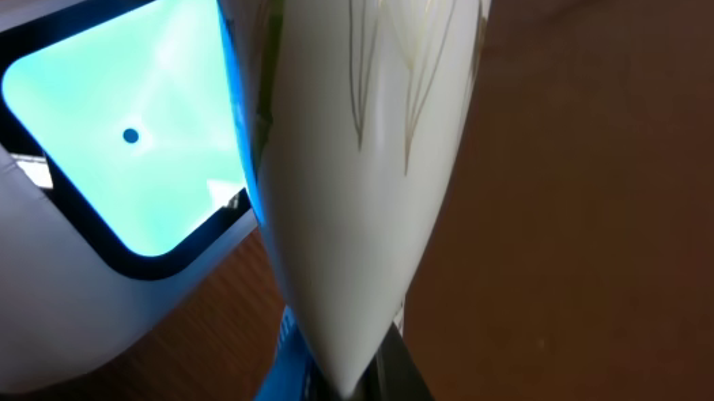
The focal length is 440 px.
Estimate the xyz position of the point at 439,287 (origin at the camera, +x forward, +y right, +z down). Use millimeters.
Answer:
(291, 54, 56)

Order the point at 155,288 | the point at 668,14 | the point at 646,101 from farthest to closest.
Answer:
1. the point at 646,101
2. the point at 668,14
3. the point at 155,288

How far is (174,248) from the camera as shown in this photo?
0.124 meters

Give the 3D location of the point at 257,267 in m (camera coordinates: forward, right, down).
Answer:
(0.243, -0.055, 0.036)

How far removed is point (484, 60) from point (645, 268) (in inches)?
5.61

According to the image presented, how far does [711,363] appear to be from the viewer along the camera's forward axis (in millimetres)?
261

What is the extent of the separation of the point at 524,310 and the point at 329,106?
0.839 ft

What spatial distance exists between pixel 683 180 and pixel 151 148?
0.228m

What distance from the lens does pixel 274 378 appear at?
68 millimetres

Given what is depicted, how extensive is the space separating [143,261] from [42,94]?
0.160ft

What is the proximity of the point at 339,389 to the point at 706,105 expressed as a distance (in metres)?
0.203

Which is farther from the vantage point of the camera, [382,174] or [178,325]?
[178,325]

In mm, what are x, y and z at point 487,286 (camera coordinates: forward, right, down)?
(278, 81, 53)

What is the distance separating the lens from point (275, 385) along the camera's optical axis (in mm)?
66

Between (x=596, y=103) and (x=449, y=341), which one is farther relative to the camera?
(x=449, y=341)

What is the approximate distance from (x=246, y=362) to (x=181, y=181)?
0.420ft

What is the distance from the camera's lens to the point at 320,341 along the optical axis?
7.3cm

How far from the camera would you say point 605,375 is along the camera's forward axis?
0.288 metres

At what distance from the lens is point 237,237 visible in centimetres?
13.9

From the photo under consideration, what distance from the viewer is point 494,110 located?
0.709 ft

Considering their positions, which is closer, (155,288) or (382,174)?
(382,174)

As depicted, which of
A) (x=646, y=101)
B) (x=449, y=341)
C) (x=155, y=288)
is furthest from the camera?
(x=449, y=341)

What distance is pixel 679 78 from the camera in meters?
0.186
